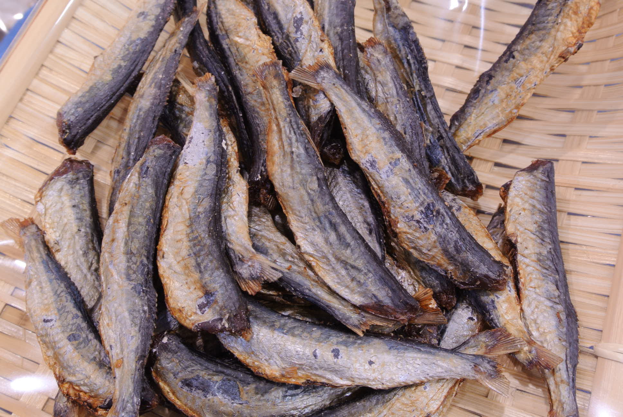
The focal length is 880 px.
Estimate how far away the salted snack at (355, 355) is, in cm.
37.2
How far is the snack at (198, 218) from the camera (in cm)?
34.1
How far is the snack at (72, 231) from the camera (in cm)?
40.6
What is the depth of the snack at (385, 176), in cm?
40.2
